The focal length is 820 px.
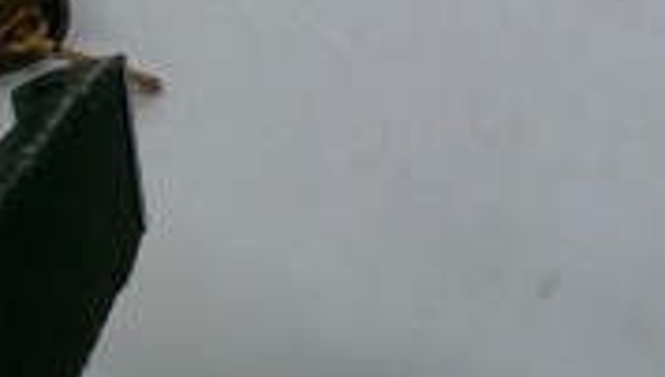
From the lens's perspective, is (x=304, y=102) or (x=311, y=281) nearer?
(x=311, y=281)

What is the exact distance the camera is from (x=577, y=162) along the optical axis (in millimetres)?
173

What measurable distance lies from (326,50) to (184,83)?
3.5cm

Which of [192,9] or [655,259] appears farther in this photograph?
[192,9]

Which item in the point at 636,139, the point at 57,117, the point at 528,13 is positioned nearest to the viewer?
the point at 57,117

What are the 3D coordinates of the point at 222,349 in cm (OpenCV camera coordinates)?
(-2.0, 2.9, 15.0)

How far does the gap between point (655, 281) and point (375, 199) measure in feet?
0.188

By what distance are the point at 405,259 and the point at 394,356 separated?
2.1 cm

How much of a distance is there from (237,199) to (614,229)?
3.04 inches

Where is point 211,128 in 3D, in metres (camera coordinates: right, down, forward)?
(-0.027, -0.014, 0.183)

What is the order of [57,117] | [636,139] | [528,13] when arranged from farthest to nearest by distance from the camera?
[528,13], [636,139], [57,117]

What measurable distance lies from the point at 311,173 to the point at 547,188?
0.050 m

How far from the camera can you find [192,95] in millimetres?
190

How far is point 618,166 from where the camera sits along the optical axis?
172mm

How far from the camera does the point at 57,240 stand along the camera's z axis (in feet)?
0.284

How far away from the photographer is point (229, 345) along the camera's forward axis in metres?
0.150

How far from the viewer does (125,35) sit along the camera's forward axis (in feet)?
0.669

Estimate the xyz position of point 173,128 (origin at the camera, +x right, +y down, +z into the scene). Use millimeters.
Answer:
(-35, -14, 183)

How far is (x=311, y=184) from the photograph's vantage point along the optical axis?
17.2 centimetres

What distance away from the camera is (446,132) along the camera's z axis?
0.180 meters

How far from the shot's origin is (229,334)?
0.497ft

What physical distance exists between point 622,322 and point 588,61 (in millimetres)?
71

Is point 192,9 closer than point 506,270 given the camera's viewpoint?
No
